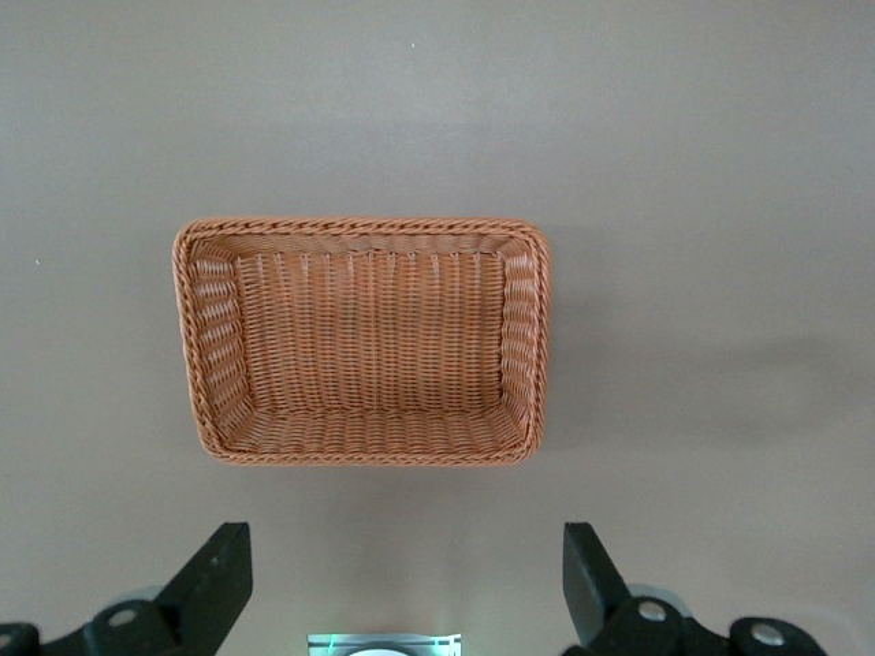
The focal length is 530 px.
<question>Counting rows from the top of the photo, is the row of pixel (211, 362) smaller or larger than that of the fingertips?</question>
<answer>The row number is smaller for pixel (211, 362).</answer>
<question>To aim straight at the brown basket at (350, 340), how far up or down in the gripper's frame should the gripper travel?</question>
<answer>I'd say 0.8 in up.</answer>
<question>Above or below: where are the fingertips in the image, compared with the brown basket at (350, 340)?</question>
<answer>The fingertips appear below the brown basket at (350, 340) in the image.</answer>
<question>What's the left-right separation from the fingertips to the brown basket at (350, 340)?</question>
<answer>Estimate: 3.4 in left.</answer>
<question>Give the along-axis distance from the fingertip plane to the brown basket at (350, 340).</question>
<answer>About 15.7 in along the axis.</answer>
